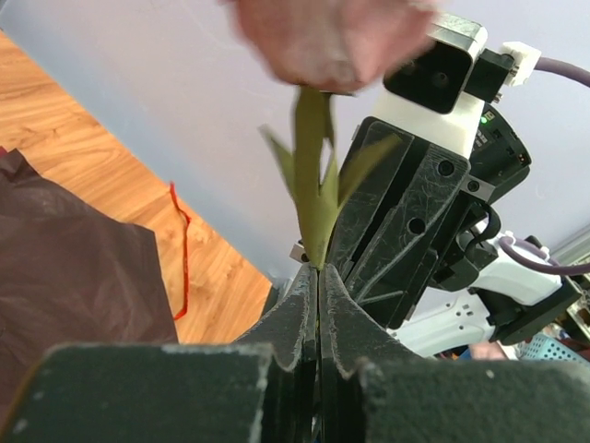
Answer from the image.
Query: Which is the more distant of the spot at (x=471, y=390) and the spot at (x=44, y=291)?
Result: the spot at (x=44, y=291)
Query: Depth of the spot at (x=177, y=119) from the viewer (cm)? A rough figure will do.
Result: about 75 cm
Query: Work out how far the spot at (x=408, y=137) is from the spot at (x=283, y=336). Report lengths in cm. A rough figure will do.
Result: about 14 cm
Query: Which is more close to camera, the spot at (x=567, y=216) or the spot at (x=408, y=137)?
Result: the spot at (x=408, y=137)
